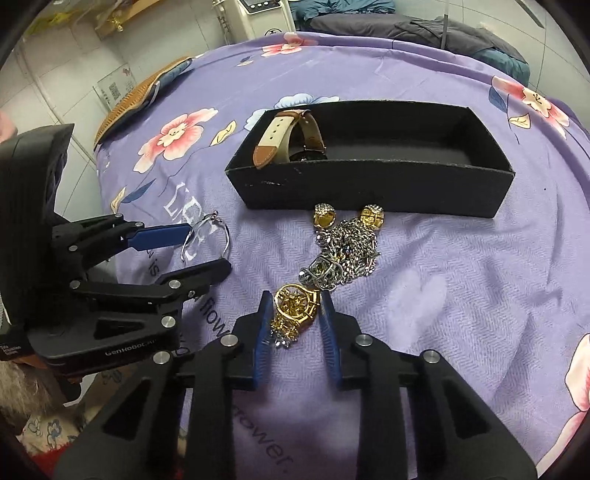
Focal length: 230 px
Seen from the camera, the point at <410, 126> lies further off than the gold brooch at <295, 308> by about 4.6cm.
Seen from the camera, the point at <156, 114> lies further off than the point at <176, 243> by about 23.4cm.
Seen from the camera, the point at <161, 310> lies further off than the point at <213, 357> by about 3.0cm.
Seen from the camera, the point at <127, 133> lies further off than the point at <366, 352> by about 33.2cm.
